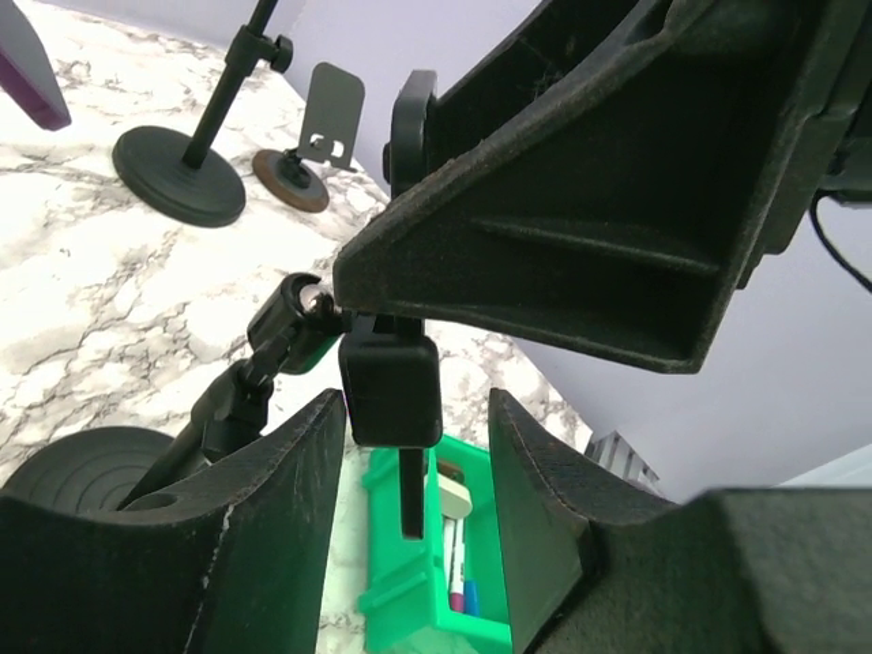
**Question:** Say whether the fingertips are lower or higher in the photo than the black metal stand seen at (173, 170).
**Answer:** lower

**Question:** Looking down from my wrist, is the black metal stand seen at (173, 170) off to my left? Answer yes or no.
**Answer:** yes

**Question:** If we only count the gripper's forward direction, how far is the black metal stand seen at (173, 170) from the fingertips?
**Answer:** 31.7 centimetres

